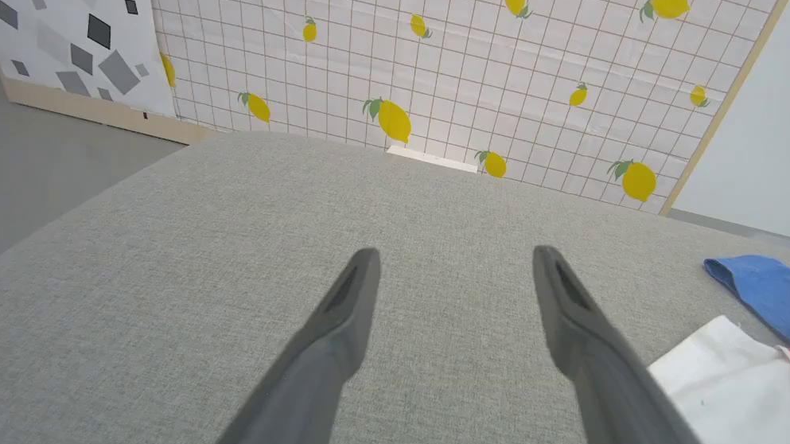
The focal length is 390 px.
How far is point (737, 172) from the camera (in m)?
0.992
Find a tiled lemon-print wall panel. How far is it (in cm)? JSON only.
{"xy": [489, 62], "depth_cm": 78.3}
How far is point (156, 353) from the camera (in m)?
0.183
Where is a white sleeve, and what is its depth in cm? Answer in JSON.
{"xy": [744, 414], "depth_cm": 19.7}
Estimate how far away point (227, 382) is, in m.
0.177
